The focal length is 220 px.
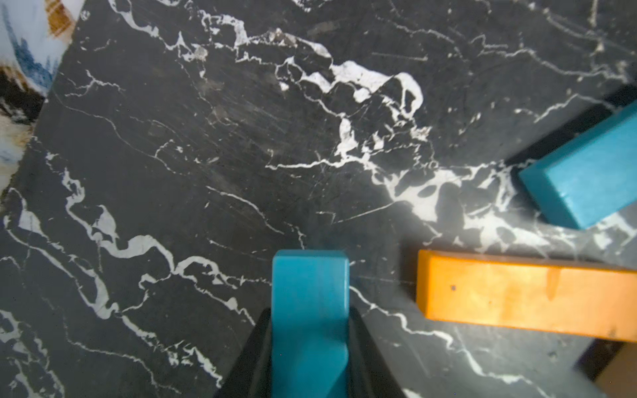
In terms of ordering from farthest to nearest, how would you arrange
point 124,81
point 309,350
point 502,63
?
1. point 124,81
2. point 502,63
3. point 309,350

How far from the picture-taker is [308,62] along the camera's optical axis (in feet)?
0.405

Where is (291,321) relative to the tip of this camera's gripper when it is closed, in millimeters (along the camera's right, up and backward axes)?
(-7, 7, 15)

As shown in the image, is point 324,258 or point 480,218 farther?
point 480,218

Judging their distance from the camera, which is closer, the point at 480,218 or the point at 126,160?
the point at 480,218

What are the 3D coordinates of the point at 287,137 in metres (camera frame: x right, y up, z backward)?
(-0.014, 0.029, -0.126)

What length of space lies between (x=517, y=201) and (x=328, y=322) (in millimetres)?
109

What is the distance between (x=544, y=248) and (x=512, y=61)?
88 millimetres

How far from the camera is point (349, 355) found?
0.269 ft

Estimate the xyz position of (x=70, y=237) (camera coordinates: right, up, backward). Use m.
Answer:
(-0.160, -0.027, -0.148)

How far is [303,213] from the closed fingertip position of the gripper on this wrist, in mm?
50

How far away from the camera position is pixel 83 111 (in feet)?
0.473

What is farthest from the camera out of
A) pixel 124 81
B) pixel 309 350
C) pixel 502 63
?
pixel 124 81

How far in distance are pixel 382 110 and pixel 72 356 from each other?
0.247 m

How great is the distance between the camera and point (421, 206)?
0.384 feet

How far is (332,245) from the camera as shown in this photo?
12.4 cm

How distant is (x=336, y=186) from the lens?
123 mm

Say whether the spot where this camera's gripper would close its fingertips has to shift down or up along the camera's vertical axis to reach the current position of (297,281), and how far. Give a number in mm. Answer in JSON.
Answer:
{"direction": "up", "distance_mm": 20}

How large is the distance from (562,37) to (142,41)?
22.7 centimetres

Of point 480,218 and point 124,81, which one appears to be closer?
point 480,218

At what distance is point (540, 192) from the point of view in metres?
0.104

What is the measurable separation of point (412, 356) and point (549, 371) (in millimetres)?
64

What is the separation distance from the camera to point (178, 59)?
0.134 metres

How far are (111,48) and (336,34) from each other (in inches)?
5.56

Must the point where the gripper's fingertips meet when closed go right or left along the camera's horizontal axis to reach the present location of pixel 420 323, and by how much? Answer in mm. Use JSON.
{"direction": "right", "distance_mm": 57}

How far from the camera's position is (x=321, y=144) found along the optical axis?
0.405 feet

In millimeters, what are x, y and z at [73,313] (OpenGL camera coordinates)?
(-159, -76, -149)
